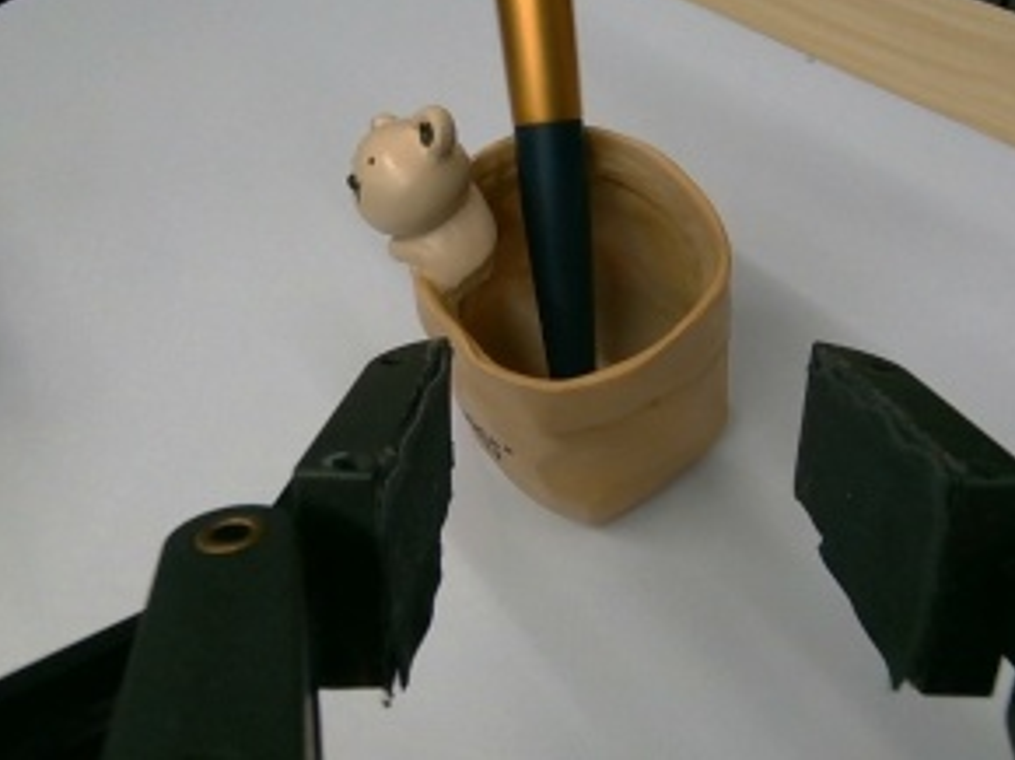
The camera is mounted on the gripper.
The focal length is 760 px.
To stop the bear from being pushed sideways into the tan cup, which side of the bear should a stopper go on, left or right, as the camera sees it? right
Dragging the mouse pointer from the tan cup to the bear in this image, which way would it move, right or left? left
